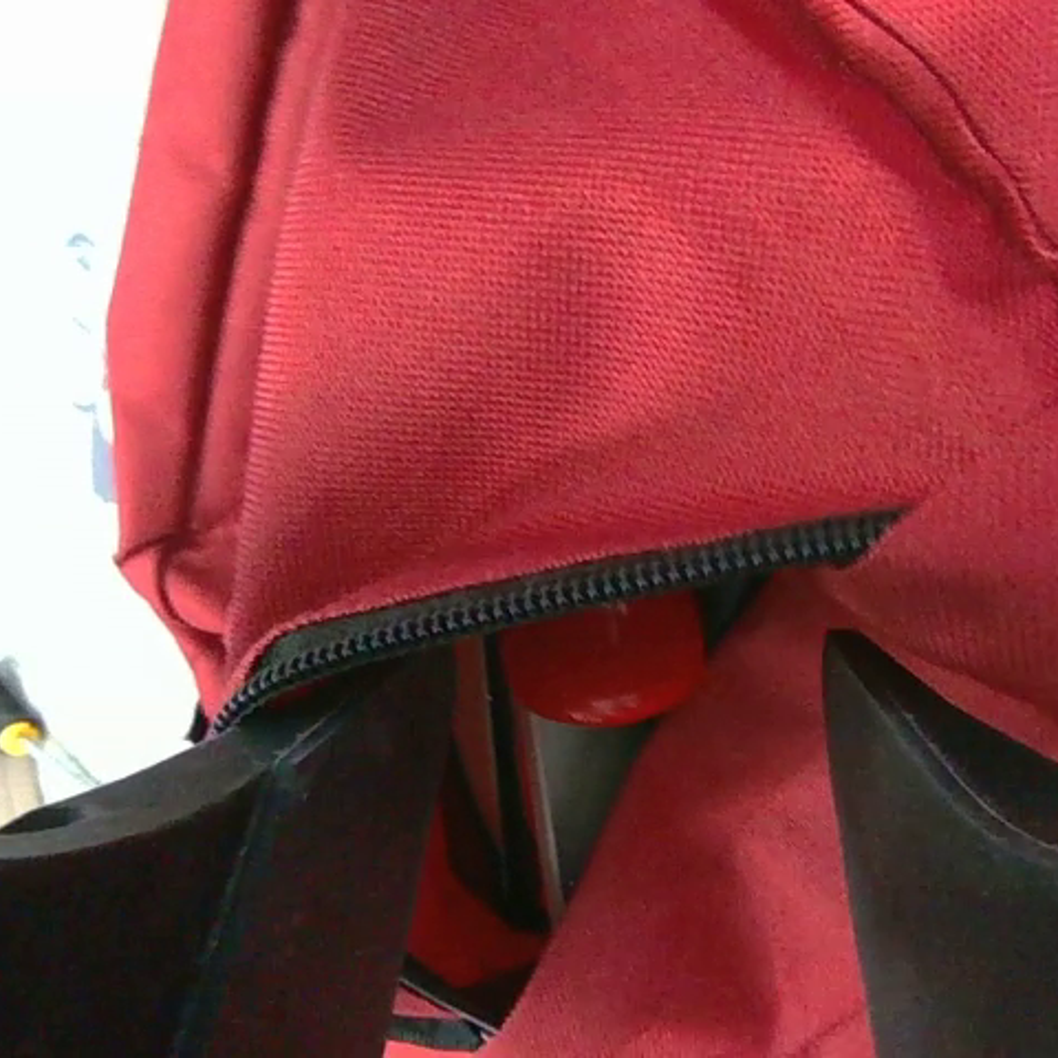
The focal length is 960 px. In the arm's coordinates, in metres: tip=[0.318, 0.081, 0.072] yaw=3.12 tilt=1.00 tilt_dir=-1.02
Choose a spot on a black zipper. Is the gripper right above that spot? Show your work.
Black zipper: at (340, 644)
Where the gripper would land: (659, 639)
Error right in the picture ≈ 0.002 m
Error up in the picture ≈ 0.009 m
Picture right, in the arm's axes = (cos(yaw), sin(yaw)) = (cos(3.12), sin(3.12)) = (-1.000, 0.022)
Picture up, in the arm's axes = (-sin(yaw), cos(yaw)) = (-0.022, -1.000)
Move = error right × picture right + error up × picture up = 0.002 × (-1.000, 0.022) + 0.009 × (-0.022, -1.000) = (-0.002, -0.009) m
Goal = tip + move = (0.318, 0.081) + (-0.002, -0.009) = (0.316, 0.072) m
Length of the move = √((-0.002)² + (-0.009)²) = 0.009 m
Lined up (within 0.02 m)? 0.009 < 0.02, so yes
